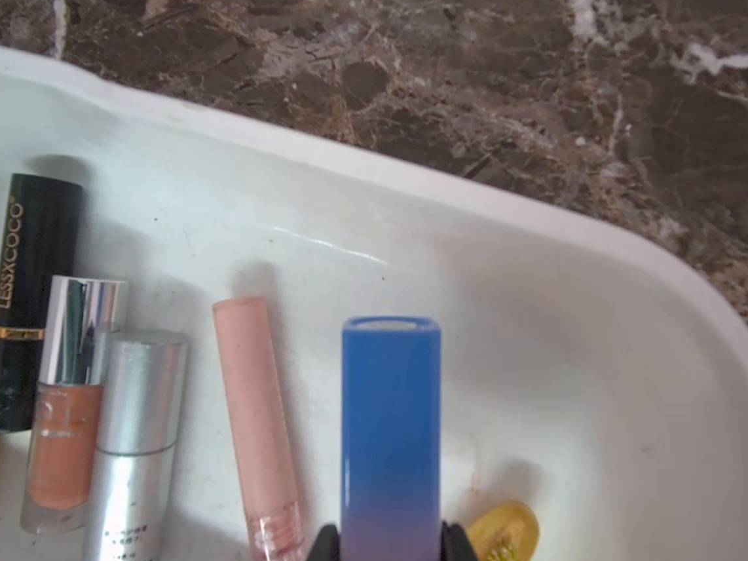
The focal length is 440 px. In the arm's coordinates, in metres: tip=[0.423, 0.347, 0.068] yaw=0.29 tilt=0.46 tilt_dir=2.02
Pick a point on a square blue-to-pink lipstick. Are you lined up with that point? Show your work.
Square blue-to-pink lipstick: at (391, 411)
Spot straight below the gripper: (390, 512)
Error right in the image ≈ 0.001 m
Error up in the image ≈ 0.025 m
Image right, in the arm's axes = (cos(yaw), sin(yaw)) = (cos(0.29), sin(0.29)) = (0.958, 0.286)
Image up, in the arm's axes = (-sin(yaw), cos(yaw)) = (-0.286, 0.958)
Move = error right × image right + error up × image up = 0.001 × (0.958, 0.286) + 0.025 × (-0.286, 0.958) = (-0.006, 0.024) m
Goal = tip + move = (0.423, 0.347) + (-0.006, 0.024) = (0.417, 0.371) m
Distance to move = √((-0.006)² + 0.024²) = 0.025 m
Lined up (within 0.02 m)? 0.025 ≥ 0.02, so no
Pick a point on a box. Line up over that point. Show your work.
Box: at (648, 303)
Spot straight below the gripper: (390, 512)
Error right in the image ≈ 0.053 m
Error up in the image ≈ 0.044 m
Image right, in the arm's axes = (cos(yaw), sin(yaw)) = (cos(0.29), sin(0.29)) = (0.958, 0.286)
Image up, in the arm's axes = (-sin(yaw), cos(yaw)) = (-0.286, 0.958)
Move = error right × image right + error up × image up = 0.053 × (0.958, 0.286) + 0.044 × (-0.286, 0.958) = (0.038, 0.057) m
Goal = tip + move = (0.423, 0.347) + (0.038, 0.057) = (0.461, 0.404) m
Distance to move = √(0.038² + 0.057²) = 0.069 m
Lined up before the move (within 0.02 m)? 0.069 ≥ 0.02, so no
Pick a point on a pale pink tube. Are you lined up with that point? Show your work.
Pale pink tube: at (253, 411)
Spot straight below the gripper: (390, 512)
Error right in the image ≈ -0.047 m
Error up in the image ≈ 0.006 m
Image right, in the arm's axes = (cos(yaw), sin(yaw)) = (cos(0.29), sin(0.29)) = (0.958, 0.286)
Image up, in the arm's axes = (-sin(yaw), cos(yaw)) = (-0.286, 0.958)
Move = error right × image right + error up × image up = -0.047 × (0.958, 0.286) + 0.006 × (-0.286, 0.958) = (-0.047, -0.008) m
Goal = tip + move = (0.423, 0.347) + (-0.047, -0.008) = (0.376, 0.339) m
Distance to move = √((-0.047)² + (-0.008)²) = 0.048 m
Lined up (within 0.02 m)? 0.048 ≥ 0.02, so no
